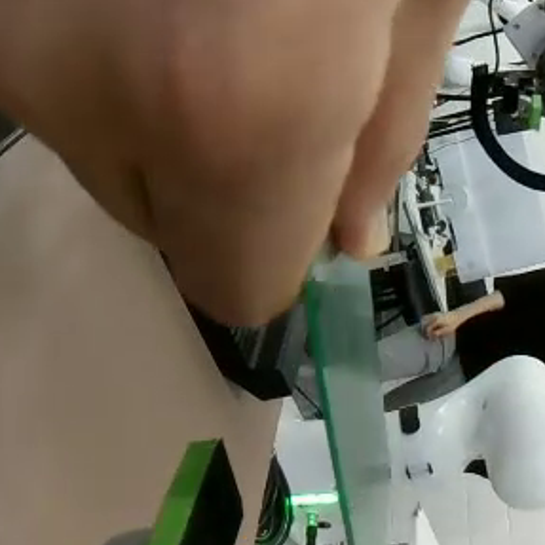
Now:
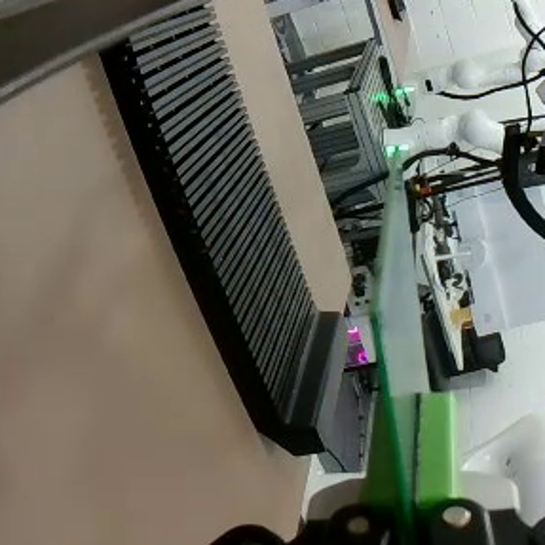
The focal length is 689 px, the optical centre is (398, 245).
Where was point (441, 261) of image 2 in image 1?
[423, 208]
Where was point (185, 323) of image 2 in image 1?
[144, 269]
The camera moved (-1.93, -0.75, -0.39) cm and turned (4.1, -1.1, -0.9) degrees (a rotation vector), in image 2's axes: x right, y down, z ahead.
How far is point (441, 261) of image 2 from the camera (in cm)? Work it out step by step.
Match in image 1: (423, 208)
Lens distortion: small
With the camera's turn undone = (423, 208) rotated by (-4.1, 1.1, 0.9) degrees = (436, 258)
Shift in x = 436 - 441 = -5 px, too small to triangulate
Estimated depth ≈ 260.2 cm
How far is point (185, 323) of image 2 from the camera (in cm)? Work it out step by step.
Match in image 1: (144, 269)
Lens distortion: too large to triangulate
Estimated depth ≈ 45.1 cm
